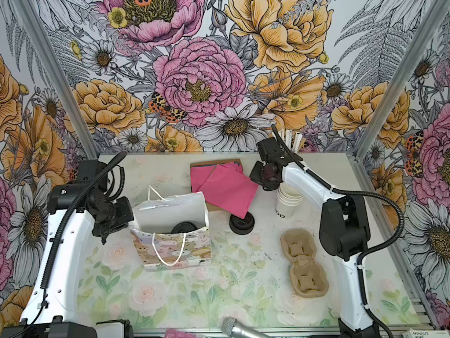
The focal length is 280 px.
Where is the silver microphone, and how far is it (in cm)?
(230, 326), 75.8 cm
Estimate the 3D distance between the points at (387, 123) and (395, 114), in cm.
5.2
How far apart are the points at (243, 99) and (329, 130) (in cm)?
41.3
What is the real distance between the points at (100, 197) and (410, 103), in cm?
103.7
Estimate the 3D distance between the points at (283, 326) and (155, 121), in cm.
86.6
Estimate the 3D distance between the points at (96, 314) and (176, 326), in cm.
24.2
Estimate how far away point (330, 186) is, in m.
0.624
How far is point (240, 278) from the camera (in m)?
0.887
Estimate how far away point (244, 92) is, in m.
1.045
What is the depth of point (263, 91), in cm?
104.6
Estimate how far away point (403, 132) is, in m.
0.991
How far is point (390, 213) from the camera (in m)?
1.085
